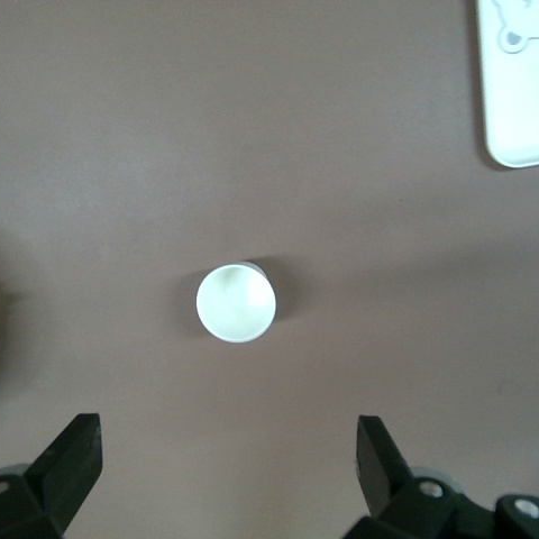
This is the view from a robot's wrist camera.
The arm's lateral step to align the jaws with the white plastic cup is 19mm to the left.
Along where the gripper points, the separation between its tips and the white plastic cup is 295mm.
